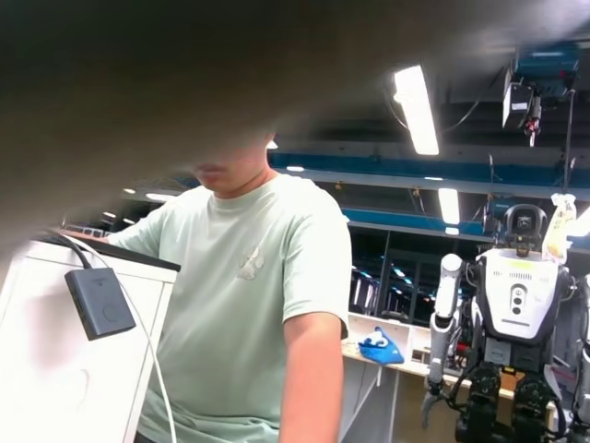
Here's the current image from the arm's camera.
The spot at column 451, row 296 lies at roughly 68.6 inches from the camera.
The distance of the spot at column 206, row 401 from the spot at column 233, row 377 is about 2.5 inches.
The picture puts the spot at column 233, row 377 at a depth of 26.3 inches.
